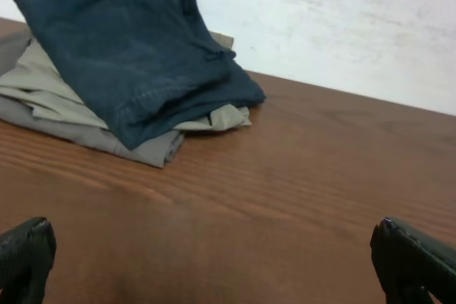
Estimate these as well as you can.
Question: Ignoring left-right and up-down, how far ahead of the fingers along the gripper's pointing direction is the navy cloth at (141, 60)? In centimetres, please. Digits only.
Answer: 32.7

Question: Which way, and how far, should the hand shift sideways to be centered on the navy cloth at (141, 60)? In centimetres, please. Digits only. Use signs: + is right.
Answer: -9.1

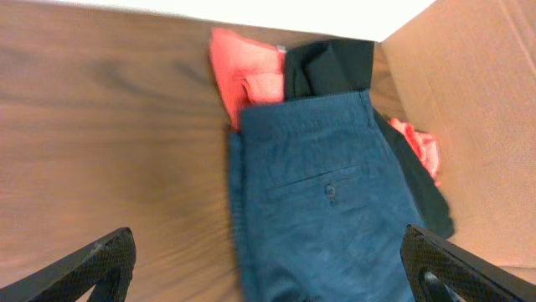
Question: Ignoring left-right and up-down, how far ahead of the fingers along the gripper's pointing direction is the navy cloth at (324, 210)? In centimetres, please. Digits only.
Answer: 17.7

Question: Which way, and how far, should the hand shift sideways to be centered on the navy cloth at (324, 210)? In centimetres, please. Digits only. Count right as positive.
Answer: +6.5

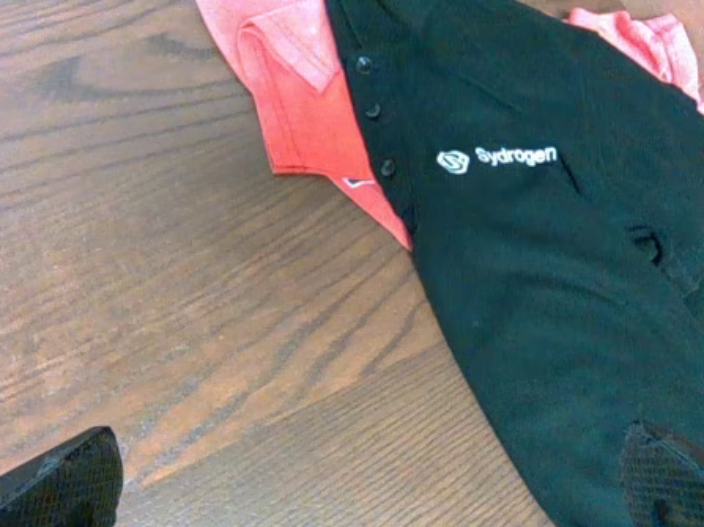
Question: Ignoring left-right and up-down, how far ahead of the fingers along the gripper's pointing direction is the black polo shirt at (567, 186)? In centimetres, please. Digits only.
Answer: 28.0

Question: Which way, and how far, should the hand shift sideways to be centered on the black polo shirt at (567, 186)? In centimetres, please. Digits only. Count right as positive.
Answer: +13.9

